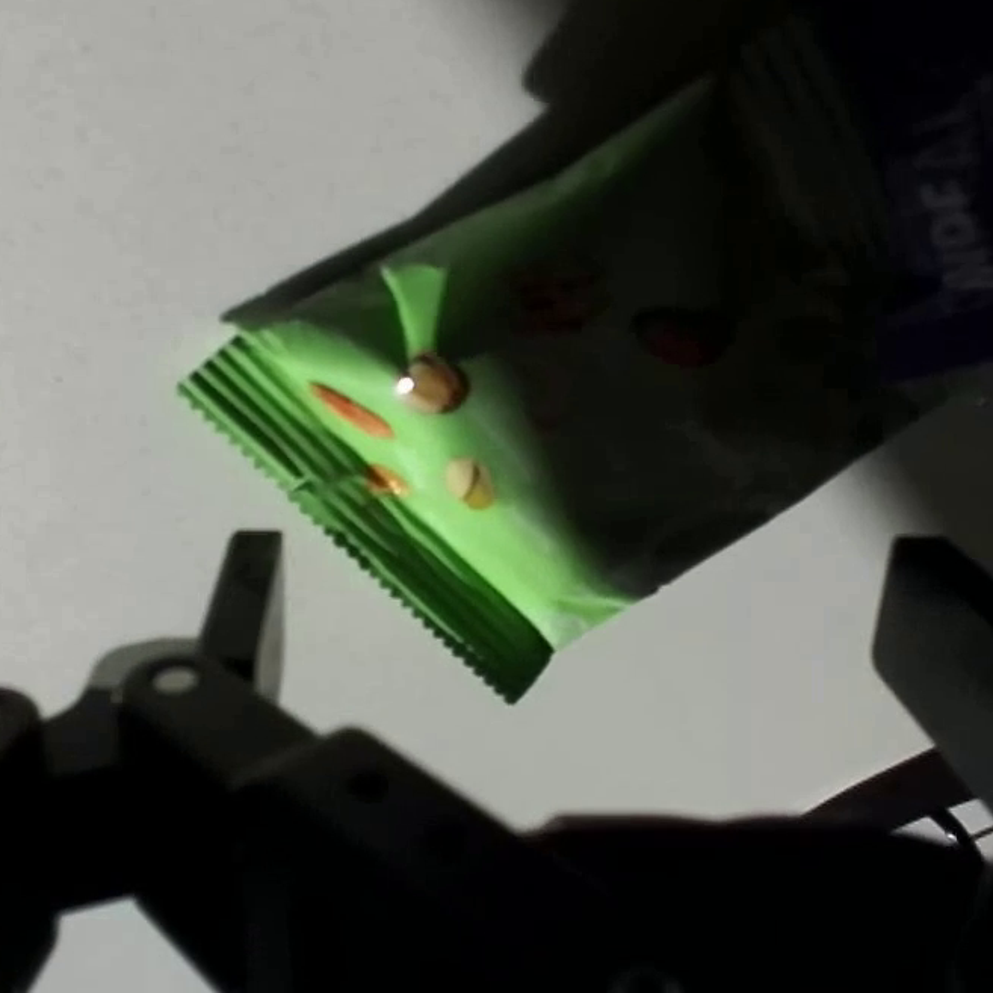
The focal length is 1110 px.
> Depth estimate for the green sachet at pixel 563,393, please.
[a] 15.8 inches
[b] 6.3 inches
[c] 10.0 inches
[b]
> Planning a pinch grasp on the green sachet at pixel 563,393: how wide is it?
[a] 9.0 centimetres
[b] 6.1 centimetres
[a]
